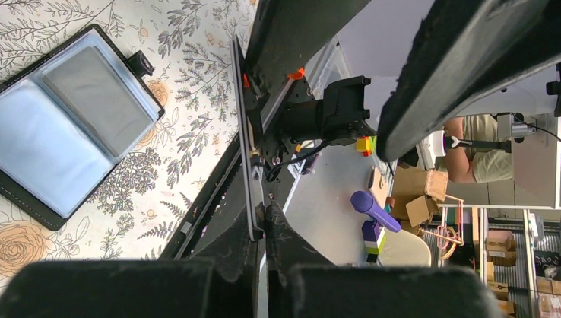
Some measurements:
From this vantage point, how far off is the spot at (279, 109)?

Somewhere near 20.8 inches.

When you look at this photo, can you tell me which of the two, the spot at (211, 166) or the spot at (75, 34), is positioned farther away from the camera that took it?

The spot at (211, 166) sits farther back.

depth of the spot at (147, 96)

I'd estimate 12.9 inches.

